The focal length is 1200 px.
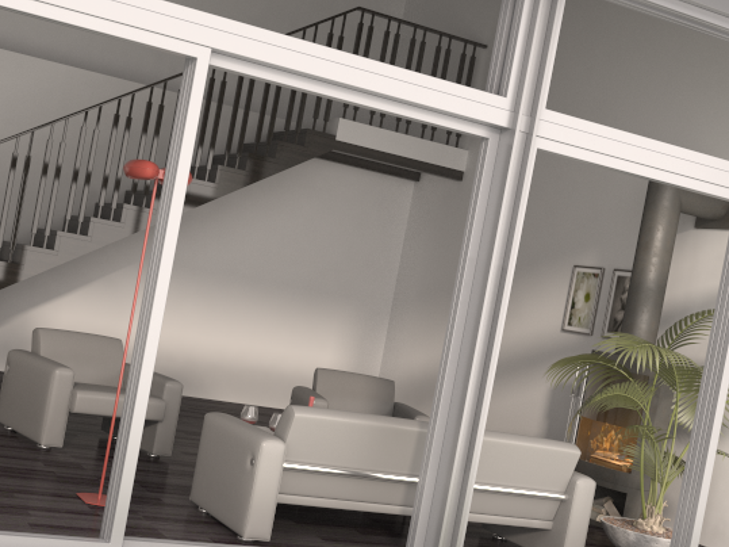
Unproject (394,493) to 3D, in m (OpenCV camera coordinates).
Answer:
(0.16, 1.16, 6.32)

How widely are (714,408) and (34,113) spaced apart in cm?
733

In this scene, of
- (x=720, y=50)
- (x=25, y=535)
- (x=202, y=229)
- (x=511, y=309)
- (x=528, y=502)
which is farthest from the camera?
(x=202, y=229)

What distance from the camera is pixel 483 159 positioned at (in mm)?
5856

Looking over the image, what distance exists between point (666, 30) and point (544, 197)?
1873 millimetres

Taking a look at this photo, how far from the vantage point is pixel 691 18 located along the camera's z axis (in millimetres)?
6298

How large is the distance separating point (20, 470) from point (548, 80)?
3560mm

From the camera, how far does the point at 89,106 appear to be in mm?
11595

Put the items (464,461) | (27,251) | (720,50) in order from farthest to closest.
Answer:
(27,251) → (720,50) → (464,461)

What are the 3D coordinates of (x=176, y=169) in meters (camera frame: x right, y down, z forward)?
(-0.80, -0.44, 5.06)

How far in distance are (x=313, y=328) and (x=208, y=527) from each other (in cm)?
680

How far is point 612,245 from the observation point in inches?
400

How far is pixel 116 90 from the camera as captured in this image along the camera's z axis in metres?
11.7

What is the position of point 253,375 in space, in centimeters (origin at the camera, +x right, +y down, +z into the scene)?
(-117, 108, 1256)

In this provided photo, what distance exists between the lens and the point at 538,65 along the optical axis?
585cm

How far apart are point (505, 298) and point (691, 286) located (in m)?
3.89

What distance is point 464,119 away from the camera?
577 centimetres

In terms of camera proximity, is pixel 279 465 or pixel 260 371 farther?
pixel 260 371

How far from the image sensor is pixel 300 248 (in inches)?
501

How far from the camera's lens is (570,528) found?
672cm

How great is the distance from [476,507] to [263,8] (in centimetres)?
823

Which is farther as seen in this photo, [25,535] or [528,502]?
[528,502]

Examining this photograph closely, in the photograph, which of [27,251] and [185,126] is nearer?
[185,126]
